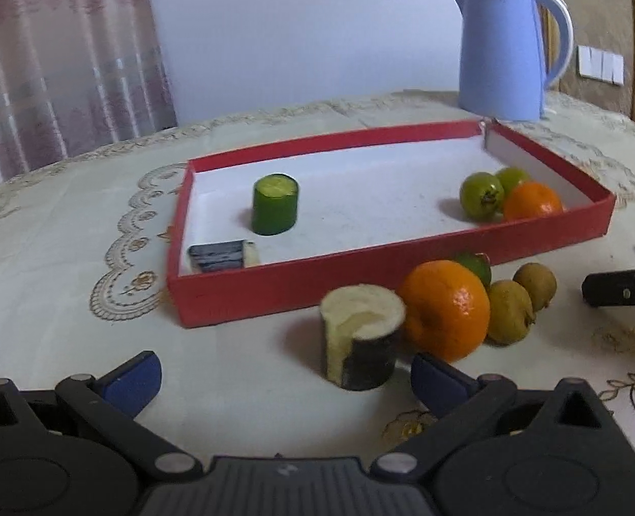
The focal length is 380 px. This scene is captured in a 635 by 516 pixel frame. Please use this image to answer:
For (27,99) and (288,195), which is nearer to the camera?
(288,195)

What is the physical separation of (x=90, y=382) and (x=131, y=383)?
2.0cm

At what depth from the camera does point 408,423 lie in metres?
0.137

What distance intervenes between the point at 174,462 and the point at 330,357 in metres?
0.097

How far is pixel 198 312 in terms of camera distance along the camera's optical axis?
186mm

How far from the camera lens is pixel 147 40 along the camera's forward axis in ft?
3.476

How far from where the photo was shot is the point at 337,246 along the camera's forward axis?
24.6cm

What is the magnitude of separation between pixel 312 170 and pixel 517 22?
0.434 m

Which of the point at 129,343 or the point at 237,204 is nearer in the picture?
the point at 129,343

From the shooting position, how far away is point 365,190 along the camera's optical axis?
0.310 metres

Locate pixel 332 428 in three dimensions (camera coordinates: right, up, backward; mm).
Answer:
(7, -67, -138)

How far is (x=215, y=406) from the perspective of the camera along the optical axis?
150 mm

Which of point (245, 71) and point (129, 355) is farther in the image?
point (245, 71)

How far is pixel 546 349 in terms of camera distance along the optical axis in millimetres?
158

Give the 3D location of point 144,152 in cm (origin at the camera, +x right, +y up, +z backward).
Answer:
(-25.0, 15.6, -49.7)

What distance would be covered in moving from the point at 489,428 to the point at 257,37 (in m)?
1.244

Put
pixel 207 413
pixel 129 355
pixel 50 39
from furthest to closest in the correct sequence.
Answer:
1. pixel 50 39
2. pixel 129 355
3. pixel 207 413

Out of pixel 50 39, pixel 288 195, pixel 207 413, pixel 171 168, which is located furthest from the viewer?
pixel 50 39

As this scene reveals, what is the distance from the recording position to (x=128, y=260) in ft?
0.841

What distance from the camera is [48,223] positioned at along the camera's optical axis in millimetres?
329

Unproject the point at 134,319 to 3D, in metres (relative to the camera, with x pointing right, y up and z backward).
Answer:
(-0.106, -0.036, -0.201)

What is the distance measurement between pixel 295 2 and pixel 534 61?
2.620ft

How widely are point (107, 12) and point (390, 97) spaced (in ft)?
3.068
